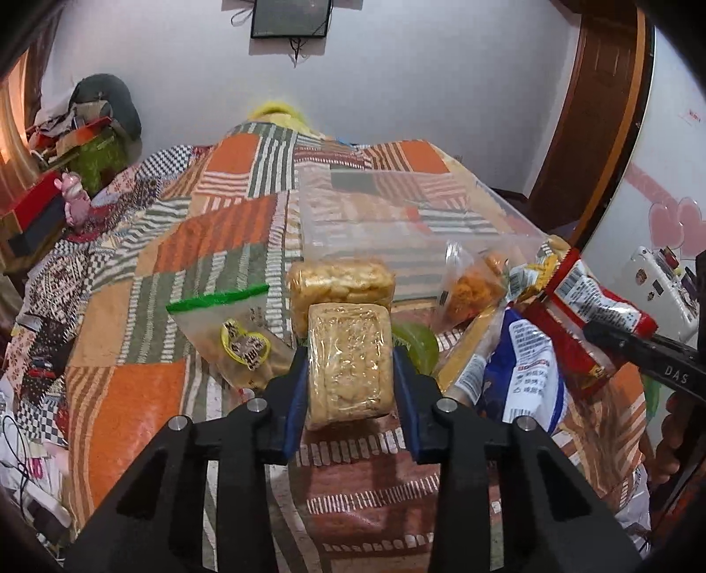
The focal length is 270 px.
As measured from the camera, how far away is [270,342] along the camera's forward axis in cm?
16.7

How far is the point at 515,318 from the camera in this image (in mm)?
149

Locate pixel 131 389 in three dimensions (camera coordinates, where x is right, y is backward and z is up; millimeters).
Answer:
(-216, -183, -101)

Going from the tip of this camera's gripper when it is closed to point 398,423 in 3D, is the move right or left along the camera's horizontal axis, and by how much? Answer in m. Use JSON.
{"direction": "right", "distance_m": 0.030}

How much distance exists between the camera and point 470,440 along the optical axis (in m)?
0.061

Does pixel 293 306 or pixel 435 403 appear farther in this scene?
pixel 293 306

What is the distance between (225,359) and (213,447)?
0.100 metres

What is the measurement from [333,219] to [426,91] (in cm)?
155.3

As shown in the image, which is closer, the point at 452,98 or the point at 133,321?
the point at 133,321

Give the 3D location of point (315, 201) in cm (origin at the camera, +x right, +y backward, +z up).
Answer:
(-5.7, -38.3, 12.3)

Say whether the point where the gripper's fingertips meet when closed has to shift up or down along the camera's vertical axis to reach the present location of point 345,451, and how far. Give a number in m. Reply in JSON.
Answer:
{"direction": "down", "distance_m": 0.071}

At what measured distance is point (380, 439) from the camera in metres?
0.158

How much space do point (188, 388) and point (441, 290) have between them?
22.3 cm

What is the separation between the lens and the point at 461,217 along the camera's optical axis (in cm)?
40.2

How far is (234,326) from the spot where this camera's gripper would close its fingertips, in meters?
0.082

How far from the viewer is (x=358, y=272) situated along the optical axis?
0.634 ft

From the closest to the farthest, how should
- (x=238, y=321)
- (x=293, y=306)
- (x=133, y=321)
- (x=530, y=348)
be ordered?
1. (x=530, y=348)
2. (x=238, y=321)
3. (x=293, y=306)
4. (x=133, y=321)

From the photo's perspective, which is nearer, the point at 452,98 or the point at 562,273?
the point at 562,273

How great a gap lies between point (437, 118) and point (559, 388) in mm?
1835

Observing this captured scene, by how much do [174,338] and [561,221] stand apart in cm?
238.7

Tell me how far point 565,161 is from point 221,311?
239.8 centimetres

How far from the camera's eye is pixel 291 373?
9.6 centimetres

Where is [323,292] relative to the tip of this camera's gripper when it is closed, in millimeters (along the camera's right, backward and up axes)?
(-20, -49, 30)

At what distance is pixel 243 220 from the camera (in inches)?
13.03

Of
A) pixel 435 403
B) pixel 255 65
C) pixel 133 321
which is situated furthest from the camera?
pixel 255 65

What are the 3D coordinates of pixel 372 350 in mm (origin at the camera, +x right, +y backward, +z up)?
(8, -114, -28)

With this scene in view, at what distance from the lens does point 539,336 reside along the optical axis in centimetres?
13.6
